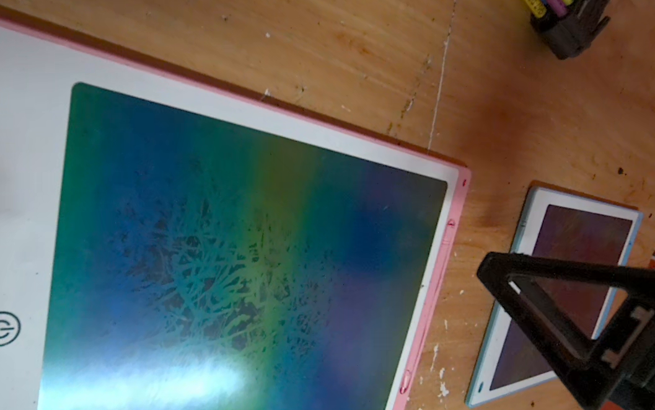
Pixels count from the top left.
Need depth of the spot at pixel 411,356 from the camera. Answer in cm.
31
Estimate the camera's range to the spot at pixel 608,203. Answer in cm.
50
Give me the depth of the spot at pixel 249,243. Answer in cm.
20
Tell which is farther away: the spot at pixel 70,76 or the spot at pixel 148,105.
spot at pixel 148,105
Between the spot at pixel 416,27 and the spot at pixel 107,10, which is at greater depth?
spot at pixel 416,27
